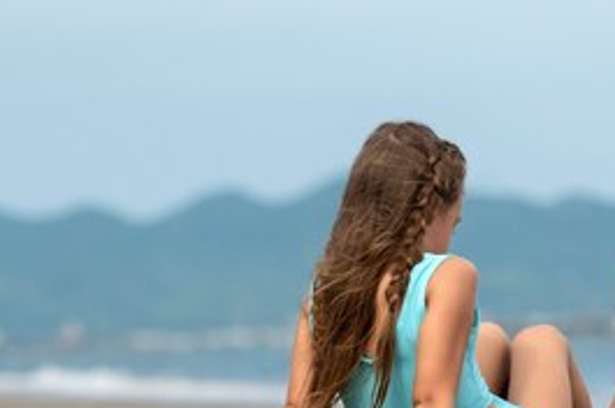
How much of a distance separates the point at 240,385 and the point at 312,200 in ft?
130

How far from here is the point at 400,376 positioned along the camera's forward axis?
5.34m

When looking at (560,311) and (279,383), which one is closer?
(279,383)

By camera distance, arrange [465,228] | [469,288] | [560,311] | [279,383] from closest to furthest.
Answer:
[469,288]
[279,383]
[560,311]
[465,228]

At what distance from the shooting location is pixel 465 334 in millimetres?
5191

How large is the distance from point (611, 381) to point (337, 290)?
1579 cm

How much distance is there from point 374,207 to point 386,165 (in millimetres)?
115

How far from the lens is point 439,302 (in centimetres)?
515

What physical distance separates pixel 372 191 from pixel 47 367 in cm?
2269

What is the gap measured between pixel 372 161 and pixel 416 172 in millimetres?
122

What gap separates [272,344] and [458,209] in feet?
87.0

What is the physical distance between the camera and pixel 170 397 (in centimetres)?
1911

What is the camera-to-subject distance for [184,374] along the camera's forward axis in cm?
2428

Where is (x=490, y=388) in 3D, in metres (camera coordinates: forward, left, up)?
(6.02, -0.56, -0.56)

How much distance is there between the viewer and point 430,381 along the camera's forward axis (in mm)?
5154

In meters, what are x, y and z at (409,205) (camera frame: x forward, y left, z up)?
(5.18, -0.27, 0.00)

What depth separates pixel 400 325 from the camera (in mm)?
5256

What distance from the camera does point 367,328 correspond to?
5.27 metres

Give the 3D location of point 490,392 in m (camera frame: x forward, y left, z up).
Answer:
(5.73, -0.53, -0.55)

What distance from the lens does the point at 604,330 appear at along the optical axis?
3300 centimetres

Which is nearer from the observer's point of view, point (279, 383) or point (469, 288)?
point (469, 288)

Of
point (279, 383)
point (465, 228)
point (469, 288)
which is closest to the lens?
point (469, 288)
